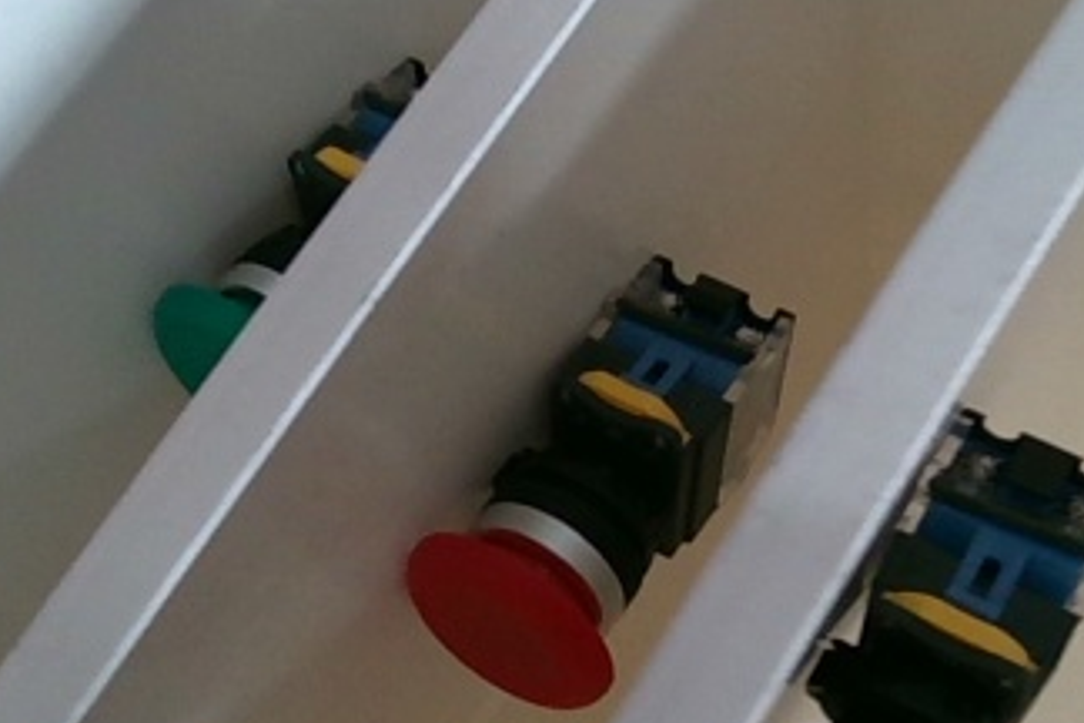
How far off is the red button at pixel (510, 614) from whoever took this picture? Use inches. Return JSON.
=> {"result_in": 8.4}
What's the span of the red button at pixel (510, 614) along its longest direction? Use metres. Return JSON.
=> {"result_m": 0.039}
